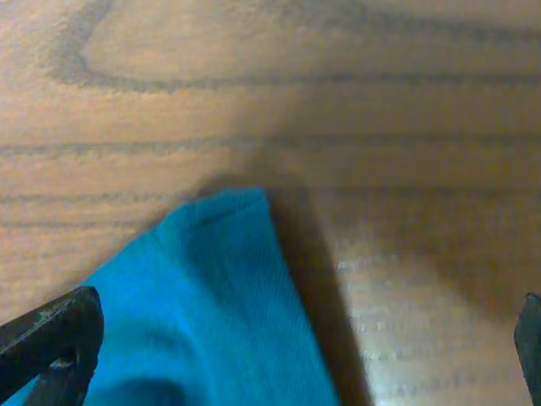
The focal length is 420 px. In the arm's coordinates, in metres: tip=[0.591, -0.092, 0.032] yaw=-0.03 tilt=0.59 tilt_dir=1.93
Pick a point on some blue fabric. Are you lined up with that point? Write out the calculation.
Blue fabric: at (211, 341)
Where the gripper would land: (338, 295)
Gap right in the image ≈ -0.039 m
Gap up in the image ≈ -0.014 m
Image right, in the arm's axes = (cos(yaw), sin(yaw)) = (cos(-0.03), sin(-0.03)) = (1.000, -0.030)
Image up, in the arm's axes = (-sin(yaw), cos(yaw)) = (0.030, 1.000)
Move = gap right * image right + gap up * image up = -0.039 * (1.000, -0.030) + (-0.014) * (0.030, 1.000) = (-0.039, -0.013) m
Target = tip + move = (0.591, -0.092) + (-0.039, -0.013) = (0.552, -0.105) m
Distance to move = sqrt((-0.039)^2 + (-0.013)^2) = 0.041 m
Lined up (within 0.02 m)? 0.041 >= 0.02, so no
